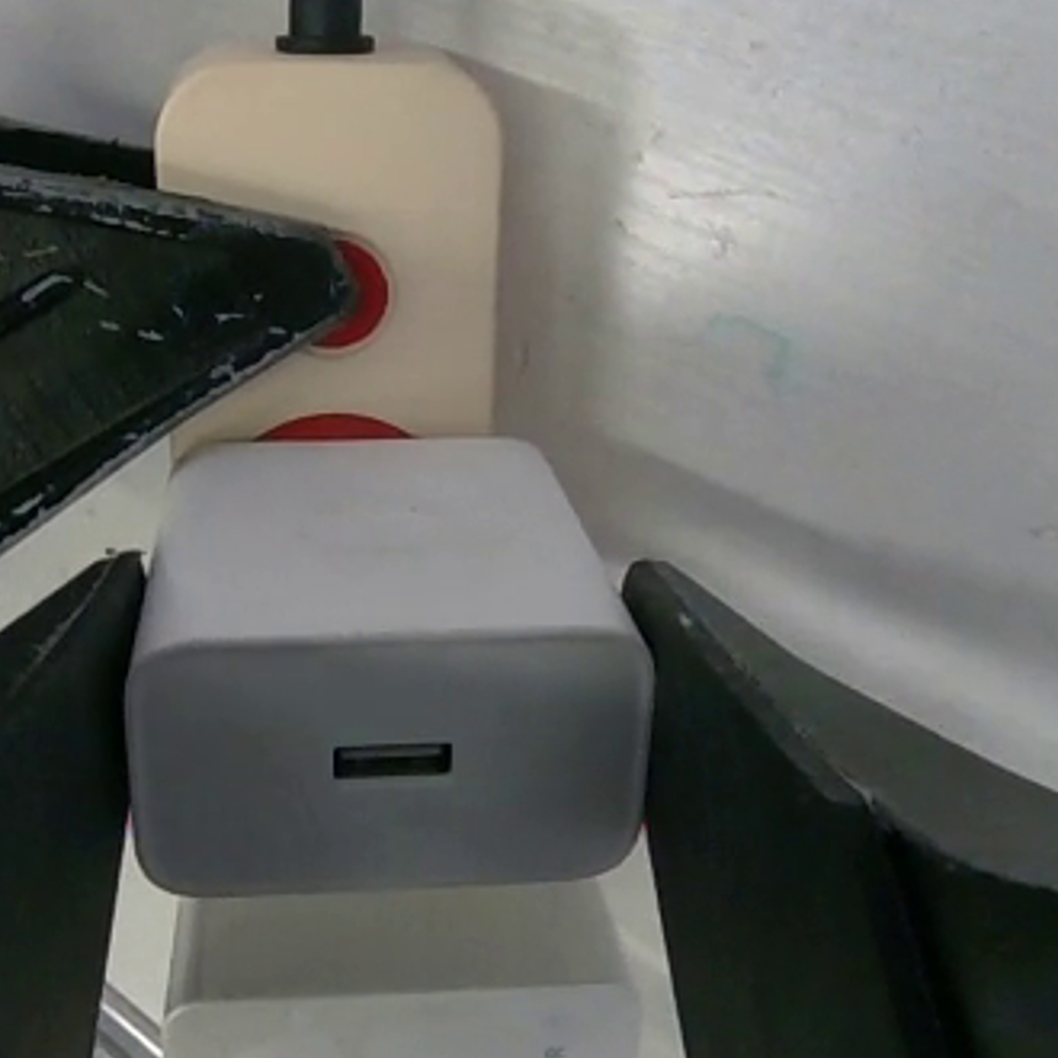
Can the hand, opened 0.02 m, get around the white cube-shaped plastic charger plug located at column 392, row 684? Write 1 for yes and 0 for no. Answer: 0
